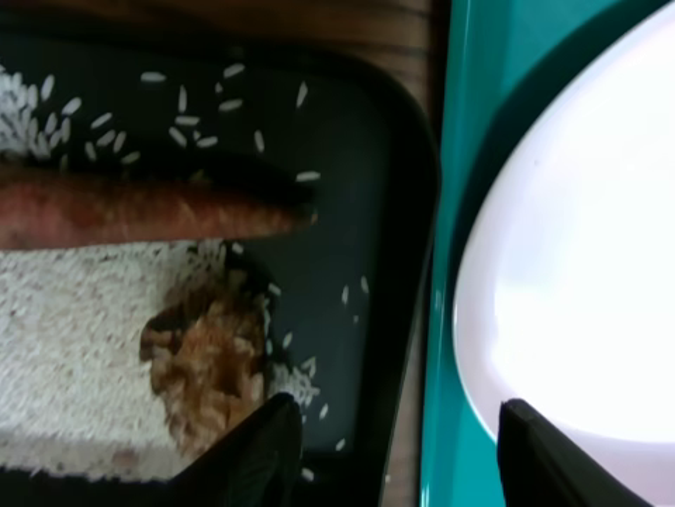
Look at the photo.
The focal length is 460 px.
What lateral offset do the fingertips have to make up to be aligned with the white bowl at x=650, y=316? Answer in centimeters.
right: 8.5 cm
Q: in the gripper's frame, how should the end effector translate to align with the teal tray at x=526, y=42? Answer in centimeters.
right: 3.3 cm, up: 7.0 cm
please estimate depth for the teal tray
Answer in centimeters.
11.7 cm
